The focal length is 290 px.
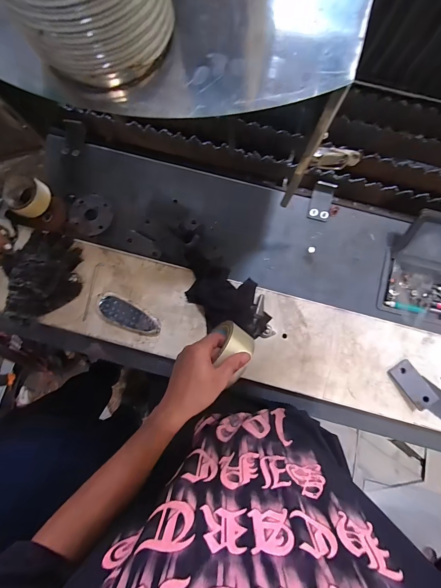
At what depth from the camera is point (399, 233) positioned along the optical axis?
687 mm

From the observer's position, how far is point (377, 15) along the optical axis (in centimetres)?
48.2

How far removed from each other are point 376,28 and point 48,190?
0.763 metres

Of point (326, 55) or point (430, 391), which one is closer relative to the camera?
point (326, 55)

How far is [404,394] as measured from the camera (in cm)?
64.9

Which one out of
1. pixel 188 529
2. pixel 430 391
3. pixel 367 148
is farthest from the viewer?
pixel 367 148

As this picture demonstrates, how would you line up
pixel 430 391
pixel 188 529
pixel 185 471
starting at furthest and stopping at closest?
1. pixel 430 391
2. pixel 185 471
3. pixel 188 529

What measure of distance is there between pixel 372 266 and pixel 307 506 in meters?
0.563

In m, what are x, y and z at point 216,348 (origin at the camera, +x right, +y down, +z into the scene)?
(-0.006, 0.080, 0.432)

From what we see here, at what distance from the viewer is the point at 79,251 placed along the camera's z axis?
678 mm

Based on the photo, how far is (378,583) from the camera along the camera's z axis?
0.233 m

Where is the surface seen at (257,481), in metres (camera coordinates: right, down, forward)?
(0.043, 0.213, 0.335)

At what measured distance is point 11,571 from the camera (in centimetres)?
30.0

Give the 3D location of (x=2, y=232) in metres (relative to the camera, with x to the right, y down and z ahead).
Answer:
(-0.505, -0.143, 0.659)

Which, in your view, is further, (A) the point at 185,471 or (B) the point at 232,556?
(A) the point at 185,471

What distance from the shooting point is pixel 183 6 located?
0.940 ft

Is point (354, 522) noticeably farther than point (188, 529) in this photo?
Yes

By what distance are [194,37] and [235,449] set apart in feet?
1.590

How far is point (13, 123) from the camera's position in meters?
0.582

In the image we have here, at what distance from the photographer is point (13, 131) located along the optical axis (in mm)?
598

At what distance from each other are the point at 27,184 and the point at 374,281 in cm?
86.4

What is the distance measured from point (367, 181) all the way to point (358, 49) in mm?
505

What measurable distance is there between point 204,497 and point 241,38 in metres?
0.478
